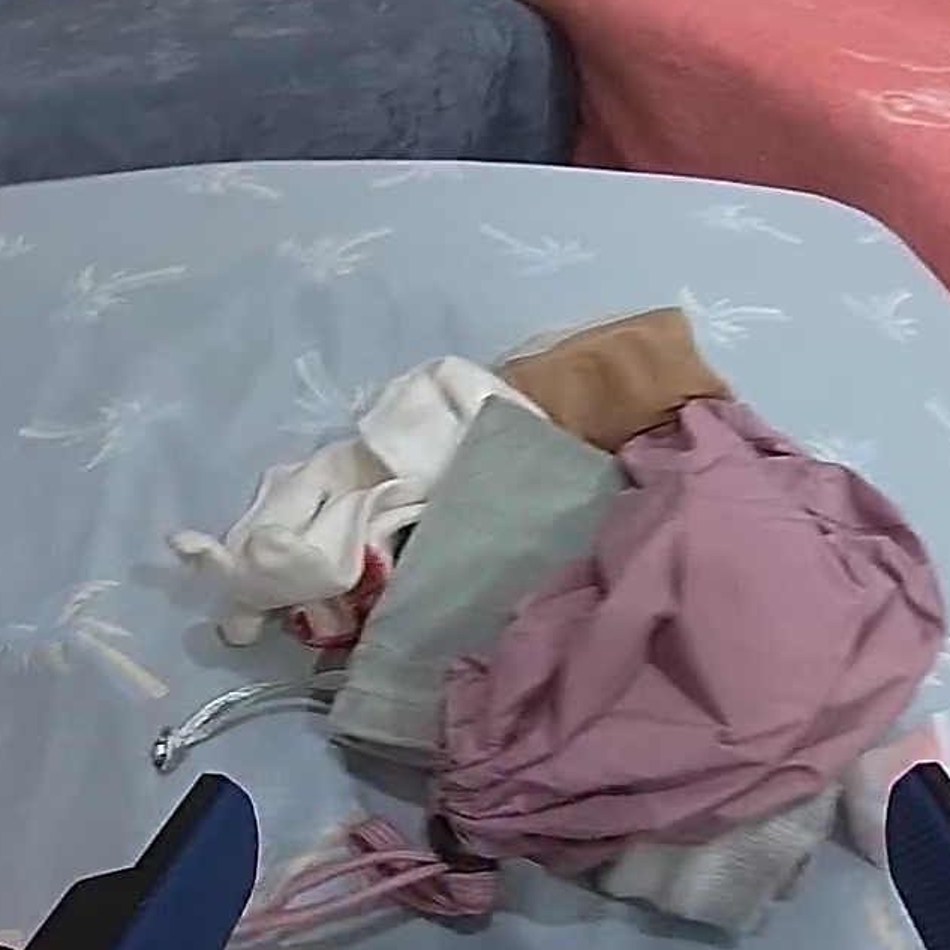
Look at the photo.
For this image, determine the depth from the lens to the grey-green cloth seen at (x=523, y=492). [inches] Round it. About 9 in.
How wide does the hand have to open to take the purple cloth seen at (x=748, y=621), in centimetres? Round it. About 7 cm.
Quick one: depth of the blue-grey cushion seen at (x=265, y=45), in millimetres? About 568 mm.
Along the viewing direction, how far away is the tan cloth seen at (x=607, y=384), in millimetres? About 261 mm.
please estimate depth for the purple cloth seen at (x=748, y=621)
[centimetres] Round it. About 19 cm.
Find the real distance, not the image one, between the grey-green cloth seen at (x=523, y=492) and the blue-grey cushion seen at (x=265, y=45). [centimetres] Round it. About 52 cm.
